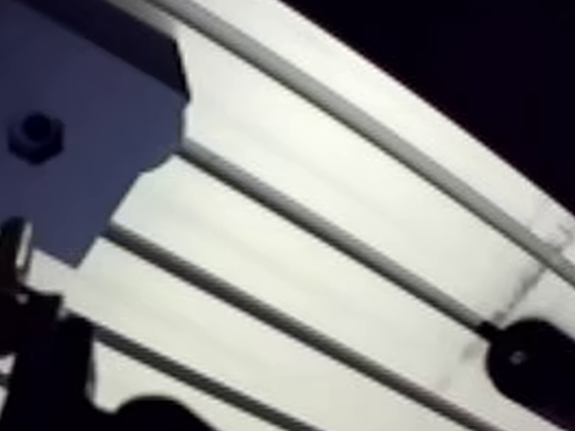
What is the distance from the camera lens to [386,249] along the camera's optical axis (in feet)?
1.276

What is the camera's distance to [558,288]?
0.419 metres

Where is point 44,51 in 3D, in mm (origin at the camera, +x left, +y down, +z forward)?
(75, -52, 251)

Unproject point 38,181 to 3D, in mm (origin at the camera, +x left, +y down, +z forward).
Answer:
(83, -12, 270)

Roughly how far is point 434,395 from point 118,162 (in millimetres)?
250

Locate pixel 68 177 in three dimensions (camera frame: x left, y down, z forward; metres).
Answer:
(0.072, -0.013, 0.271)

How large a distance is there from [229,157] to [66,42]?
0.381 feet

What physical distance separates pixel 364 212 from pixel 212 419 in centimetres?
13.6

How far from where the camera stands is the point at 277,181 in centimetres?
36.3

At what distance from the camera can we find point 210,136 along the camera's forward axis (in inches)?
13.71

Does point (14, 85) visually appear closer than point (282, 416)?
Yes

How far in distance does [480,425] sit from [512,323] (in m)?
0.075

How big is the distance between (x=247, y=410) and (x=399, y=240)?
121 mm

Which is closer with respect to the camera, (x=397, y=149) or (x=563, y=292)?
(x=397, y=149)

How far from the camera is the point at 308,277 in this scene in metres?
0.389

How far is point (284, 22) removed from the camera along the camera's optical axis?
33.2 centimetres

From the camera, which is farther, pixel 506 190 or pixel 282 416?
pixel 282 416

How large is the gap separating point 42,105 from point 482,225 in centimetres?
22.2

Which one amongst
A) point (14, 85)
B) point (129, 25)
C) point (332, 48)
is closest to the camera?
point (14, 85)

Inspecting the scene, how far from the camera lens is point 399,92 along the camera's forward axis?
1.162ft

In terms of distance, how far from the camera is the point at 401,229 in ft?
1.265

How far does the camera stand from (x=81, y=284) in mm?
370

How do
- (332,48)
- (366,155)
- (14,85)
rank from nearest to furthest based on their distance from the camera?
1. (14,85)
2. (332,48)
3. (366,155)
